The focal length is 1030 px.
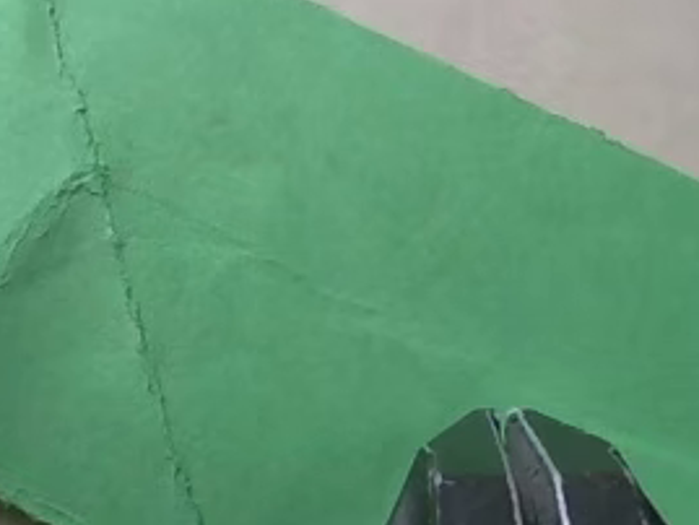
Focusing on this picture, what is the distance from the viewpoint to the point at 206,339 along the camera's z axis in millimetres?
102

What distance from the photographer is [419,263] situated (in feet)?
0.361

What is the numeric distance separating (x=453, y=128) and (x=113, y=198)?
0.132ft

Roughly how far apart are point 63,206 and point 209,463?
1.22 inches

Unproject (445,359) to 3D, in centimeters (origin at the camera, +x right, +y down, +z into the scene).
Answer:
(1.0, 1.0, 10.5)

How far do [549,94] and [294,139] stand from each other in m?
0.033

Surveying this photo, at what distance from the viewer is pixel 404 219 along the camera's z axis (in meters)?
0.113

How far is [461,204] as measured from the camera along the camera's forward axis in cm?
11.5

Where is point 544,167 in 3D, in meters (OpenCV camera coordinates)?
(0.023, -0.011, 0.120)

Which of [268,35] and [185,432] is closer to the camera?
[185,432]

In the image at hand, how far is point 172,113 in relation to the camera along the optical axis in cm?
11.6

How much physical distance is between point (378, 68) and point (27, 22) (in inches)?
1.58

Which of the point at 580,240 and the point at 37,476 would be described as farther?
the point at 580,240

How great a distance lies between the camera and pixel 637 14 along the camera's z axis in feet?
0.462

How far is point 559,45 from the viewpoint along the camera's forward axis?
134mm

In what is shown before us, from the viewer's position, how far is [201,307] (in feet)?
0.338

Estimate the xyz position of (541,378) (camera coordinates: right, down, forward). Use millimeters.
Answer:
(20, 12, 104)

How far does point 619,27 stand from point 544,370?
0.056 metres

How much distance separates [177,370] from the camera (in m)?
0.099

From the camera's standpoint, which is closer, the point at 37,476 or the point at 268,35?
the point at 37,476
